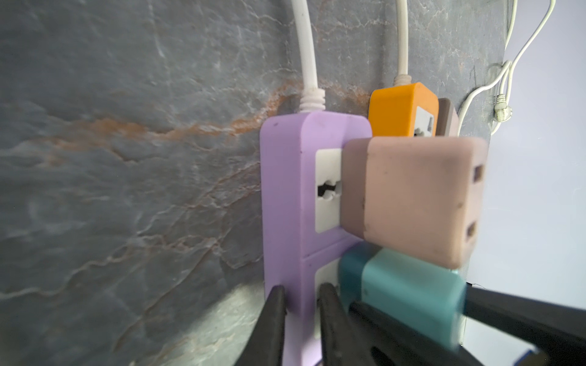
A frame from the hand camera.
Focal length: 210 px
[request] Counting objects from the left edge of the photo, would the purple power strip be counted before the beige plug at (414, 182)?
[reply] yes
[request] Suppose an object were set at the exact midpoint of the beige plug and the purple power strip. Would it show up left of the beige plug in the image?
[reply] yes
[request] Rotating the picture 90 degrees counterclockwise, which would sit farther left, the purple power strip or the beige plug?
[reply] the beige plug
